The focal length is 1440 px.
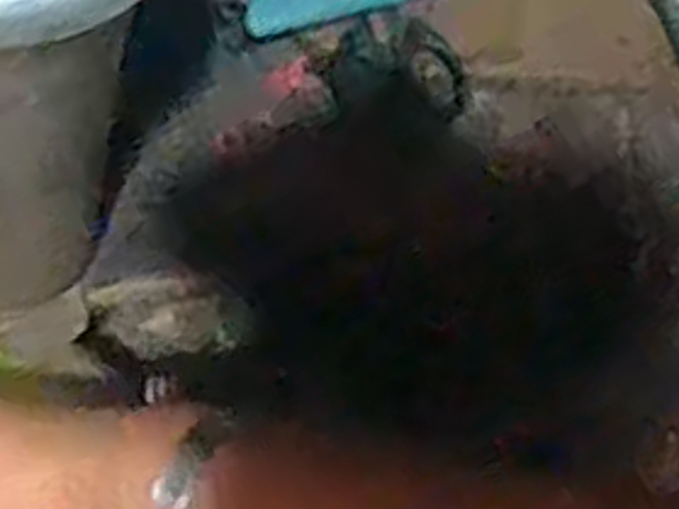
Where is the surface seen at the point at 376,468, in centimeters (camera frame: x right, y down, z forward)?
(1.5, 9.2, 63.3)

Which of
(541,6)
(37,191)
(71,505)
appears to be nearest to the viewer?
(71,505)

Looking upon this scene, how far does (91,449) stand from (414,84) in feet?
0.829

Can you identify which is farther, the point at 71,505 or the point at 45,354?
the point at 45,354

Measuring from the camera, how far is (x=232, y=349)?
624 mm

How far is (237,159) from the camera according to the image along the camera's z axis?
627mm

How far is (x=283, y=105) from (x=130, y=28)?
7.6 cm

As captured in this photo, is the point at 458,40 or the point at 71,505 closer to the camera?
the point at 71,505

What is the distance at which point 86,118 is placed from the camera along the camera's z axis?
59.8 centimetres

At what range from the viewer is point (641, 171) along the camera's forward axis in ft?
2.180

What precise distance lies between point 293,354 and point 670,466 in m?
0.168

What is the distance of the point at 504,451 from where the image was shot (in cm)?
64.8

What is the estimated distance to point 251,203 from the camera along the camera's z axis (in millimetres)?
629

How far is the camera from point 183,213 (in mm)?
618

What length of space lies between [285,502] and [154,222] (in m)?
0.131

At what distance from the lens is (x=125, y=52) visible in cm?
60.6

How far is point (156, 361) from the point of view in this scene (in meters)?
0.611

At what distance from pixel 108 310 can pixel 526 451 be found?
194 millimetres

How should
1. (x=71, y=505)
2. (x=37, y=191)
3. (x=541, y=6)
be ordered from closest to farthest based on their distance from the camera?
1. (x=71, y=505)
2. (x=37, y=191)
3. (x=541, y=6)

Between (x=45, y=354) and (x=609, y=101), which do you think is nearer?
(x=45, y=354)

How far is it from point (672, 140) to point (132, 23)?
0.819ft

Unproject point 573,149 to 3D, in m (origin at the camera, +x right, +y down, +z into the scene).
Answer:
(0.103, -0.047, 0.657)

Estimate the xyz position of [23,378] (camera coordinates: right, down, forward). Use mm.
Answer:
(-134, 53, 604)
